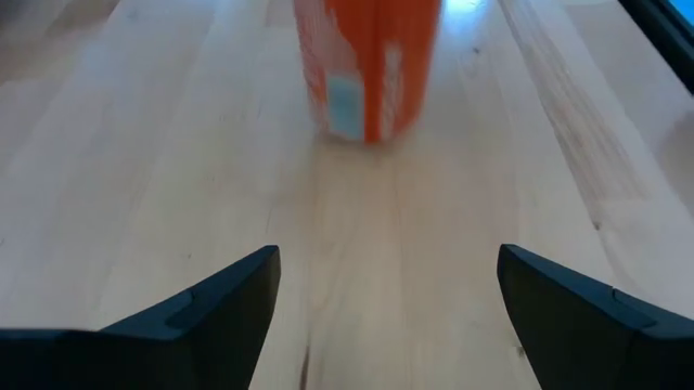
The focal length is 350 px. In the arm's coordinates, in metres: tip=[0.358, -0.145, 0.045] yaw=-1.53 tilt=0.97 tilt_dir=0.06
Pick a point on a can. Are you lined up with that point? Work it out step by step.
Can: at (369, 65)
Going straight down, the gripper lands at: (377, 313)
Offset right in the picture ≈ -0.001 m
Offset up in the picture ≈ 0.093 m
Picture right, in the arm's axes = (cos(yaw), sin(yaw)) = (cos(-1.53), sin(-1.53)) = (0.041, -0.999)
Picture up, in the arm's axes = (-sin(yaw), cos(yaw)) = (0.999, 0.041)
Move = offset right · picture right + offset up · picture up = -0.001 · (0.041, -0.999) + 0.093 · (0.999, 0.041) = (0.093, 0.005) m
New position = tip + move = (0.358, -0.145) + (0.093, 0.005) = (0.451, -0.140) m
Length of the move = √(0.093² + 0.005²) = 0.093 m
Lined up (within 0.02 m)? 0.093 ≥ 0.02, so no
